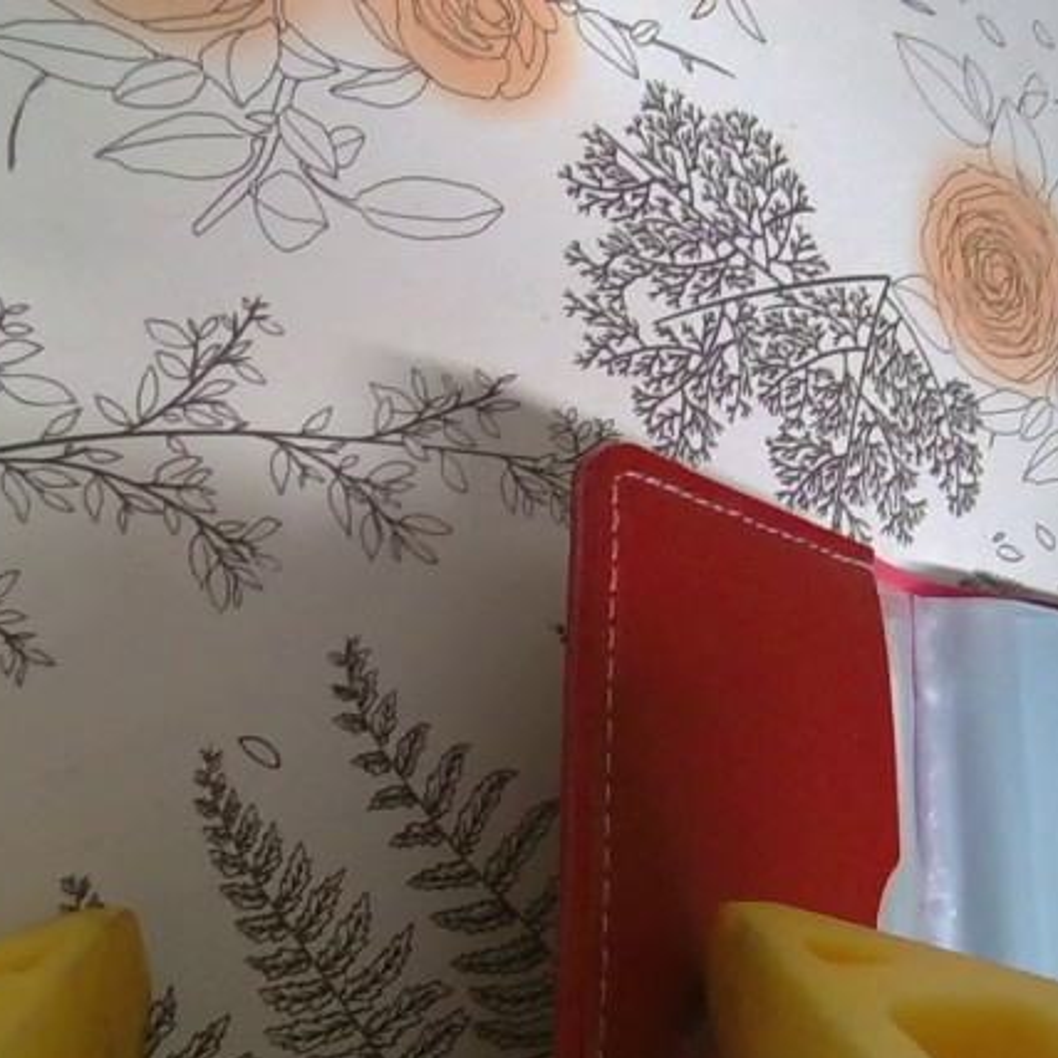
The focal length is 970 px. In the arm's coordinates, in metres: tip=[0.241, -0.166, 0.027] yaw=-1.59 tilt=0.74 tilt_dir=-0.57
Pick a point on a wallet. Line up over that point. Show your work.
Wallet: at (811, 729)
Going straight down, the gripper lands at: (369, 926)
Gap right in the picture ≈ 0.052 m
Gap up in the picture ≈ 0.021 m
Picture right, in the arm's axes = (cos(yaw), sin(yaw)) = (cos(-1.59), sin(-1.59)) = (-0.019, -1.000)
Picture up, in the arm's axes = (-sin(yaw), cos(yaw)) = (1.000, -0.019)
Move = gap right · picture right + gap up · picture up = 0.052 · (-0.019, -1.000) + 0.021 · (1.000, -0.019) = (0.020, -0.052) m
New position = tip + move = (0.241, -0.166) + (0.020, -0.052) = (0.261, -0.218) m
Distance to move = √(0.020² + (-0.052)²) = 0.056 m
Lined up to begin with (within 0.02 m)? 0.056 ≥ 0.02, so no
